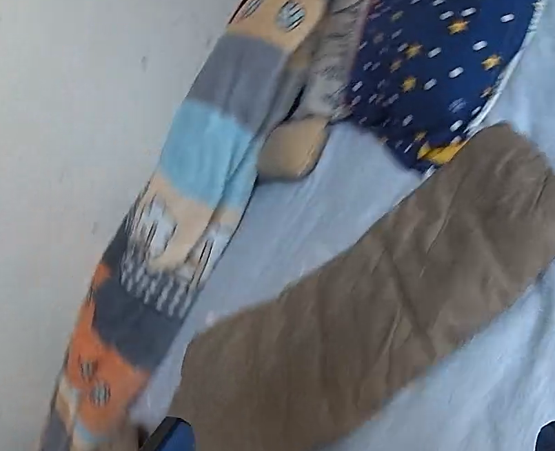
Can you tell how far the spot at (458, 344) is from the camera?
Answer: Depth: 9.6 inches.
Which one's nearer, the spot at (274, 158) or the spot at (220, 420)?
Answer: The spot at (220, 420).
Q: distance between the spot at (220, 420) and the spot at (274, 158)?
Answer: Somewhere around 15.8 inches.
